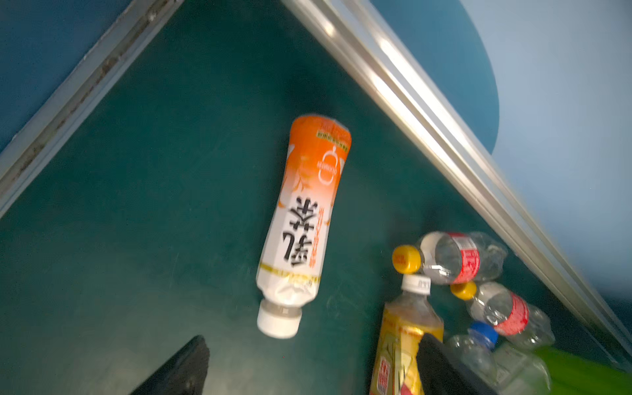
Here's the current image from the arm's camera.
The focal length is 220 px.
To head to the yellow cap at pixel [407, 257], should the yellow-labelled bottle at pixel [411, 318] move down or up in the image?
up

Is the yellow-labelled bottle at pixel [411, 318] horizontally offset to the right of the gripper?
yes

With the gripper held still, toward which side of the image should the yellow cap at pixel [407, 257] be moved to come in line with it?
left

Ignoring left and right, is the yellow cap at pixel [407, 257] up or down from the blue cap at pixel [479, 327] in the picture?
up

